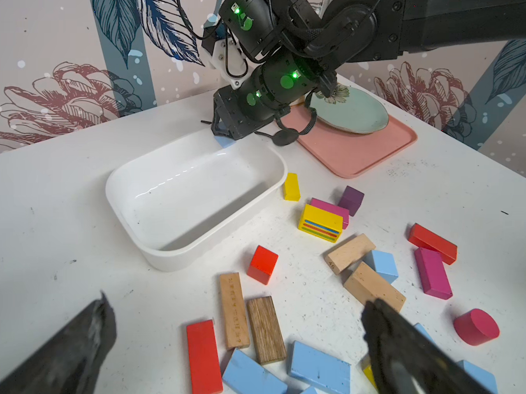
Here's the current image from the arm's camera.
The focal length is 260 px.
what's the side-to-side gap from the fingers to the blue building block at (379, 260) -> Right by 19.0 cm.
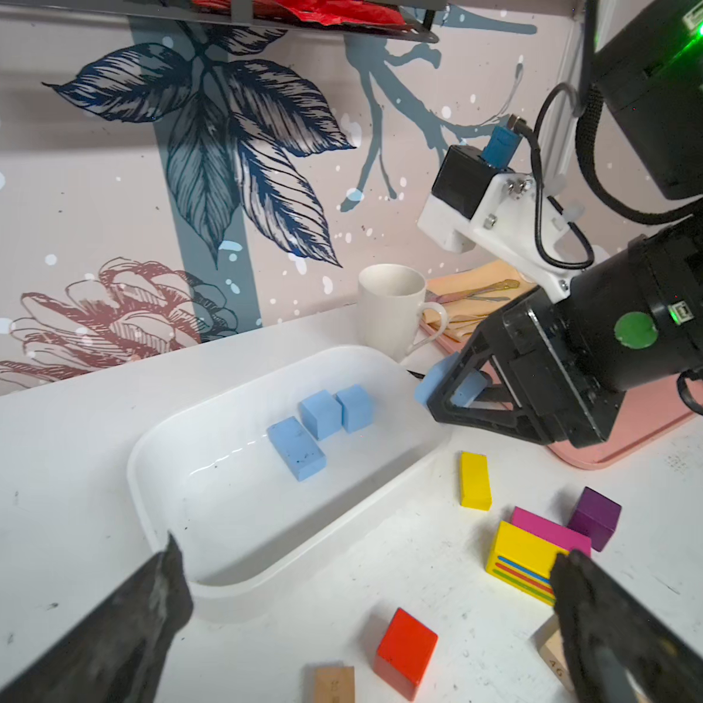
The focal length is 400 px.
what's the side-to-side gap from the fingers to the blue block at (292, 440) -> Left by 7.0 cm.
